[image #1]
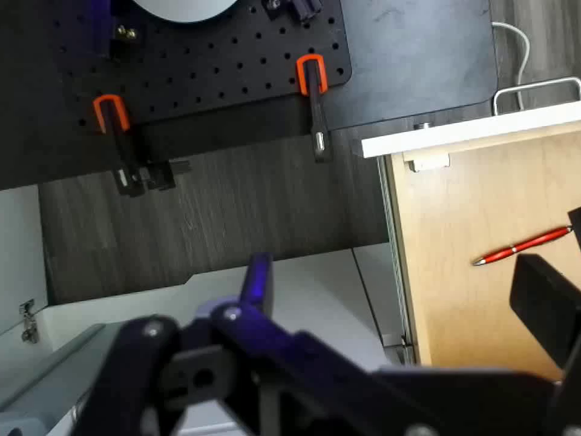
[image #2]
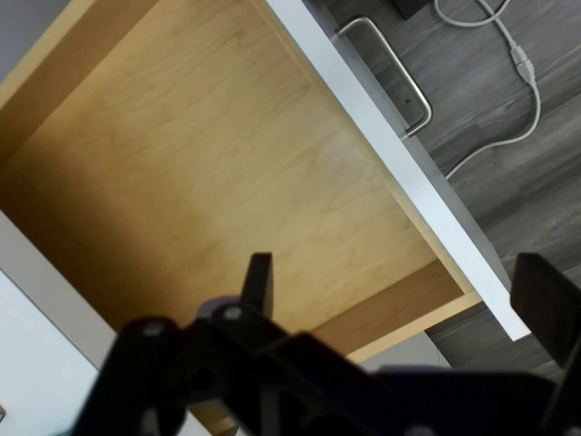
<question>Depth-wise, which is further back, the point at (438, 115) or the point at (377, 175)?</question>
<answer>the point at (438, 115)</answer>
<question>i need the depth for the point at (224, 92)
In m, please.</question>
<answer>0.426 m</answer>
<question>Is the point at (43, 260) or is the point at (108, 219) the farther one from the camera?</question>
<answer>the point at (108, 219)</answer>
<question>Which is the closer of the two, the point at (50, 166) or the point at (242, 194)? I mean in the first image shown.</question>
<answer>the point at (50, 166)</answer>
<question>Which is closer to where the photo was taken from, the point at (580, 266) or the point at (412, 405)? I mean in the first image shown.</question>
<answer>the point at (412, 405)</answer>
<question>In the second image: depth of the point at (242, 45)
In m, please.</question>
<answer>0.407 m</answer>
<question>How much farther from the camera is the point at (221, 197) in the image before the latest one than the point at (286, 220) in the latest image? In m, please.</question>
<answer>0.827 m</answer>
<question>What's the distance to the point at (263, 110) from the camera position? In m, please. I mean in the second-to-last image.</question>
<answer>0.489 m</answer>
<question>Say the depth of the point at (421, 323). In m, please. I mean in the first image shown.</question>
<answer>0.526 m</answer>
